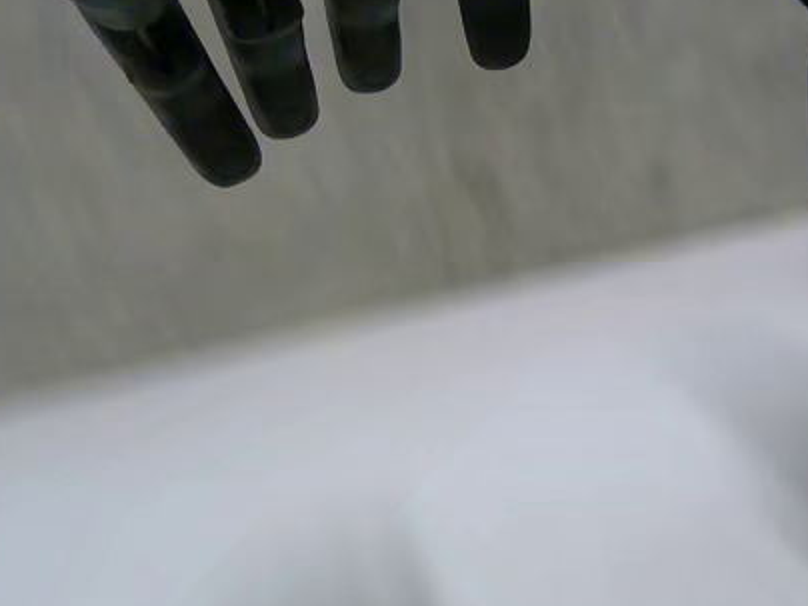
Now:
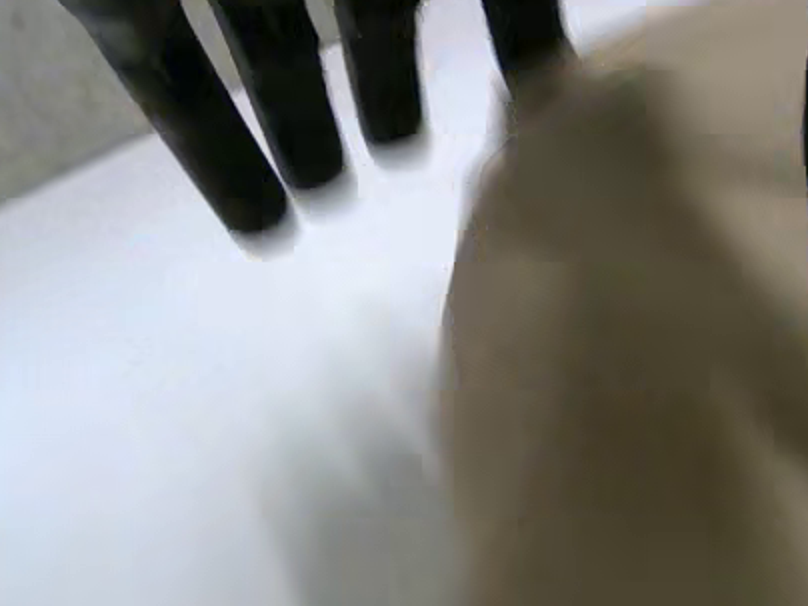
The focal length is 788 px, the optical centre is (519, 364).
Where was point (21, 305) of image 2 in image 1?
[146, 481]
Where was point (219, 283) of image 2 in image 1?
[307, 511]
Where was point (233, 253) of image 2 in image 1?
[324, 487]
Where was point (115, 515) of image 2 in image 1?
out of view
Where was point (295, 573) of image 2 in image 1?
out of view
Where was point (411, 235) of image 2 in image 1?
[468, 515]
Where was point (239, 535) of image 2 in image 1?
out of view
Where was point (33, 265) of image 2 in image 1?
[163, 446]
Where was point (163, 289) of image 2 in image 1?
[261, 503]
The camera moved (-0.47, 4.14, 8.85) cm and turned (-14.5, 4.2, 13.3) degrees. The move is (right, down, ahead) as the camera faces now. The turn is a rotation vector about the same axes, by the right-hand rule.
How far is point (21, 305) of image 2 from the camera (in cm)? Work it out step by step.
Match in image 1: (146, 481)
Lens distortion: small
Corrected for the turn = (146, 481) rotated by (14.5, -4.2, -13.3) degrees = (96, 374)
Shift in x = 96 − 21 = 75 px
Pixels from centre = 96 − 519 = -423 px
Depth = (focal length × move right − pixels from centre × move ahead) / shift = (788 × (-0.47) − (-423) × 8.85) / 75 = (-370.36 − (-3743.55)) / 75 = 3373.19 / 75 = 45.0 cm
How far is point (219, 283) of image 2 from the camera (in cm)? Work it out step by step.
Match in image 1: (307, 511)
Lens distortion: small
Corrected for the turn = (307, 511) rotated by (14.5, -4.2, -13.3) degrees = (266, 364)
Shift in y = 364 − 283 = 81 px
Pixels from centre = 364 − 364 = 0 px
Depth = (focal length × move down − pixels from centre × move ahead) / shift = (788 × 4.14 − 0 × 8.85) / 81 = (3262.32 − 0) / 81 = 3262.32 / 81 = 40.3 cm
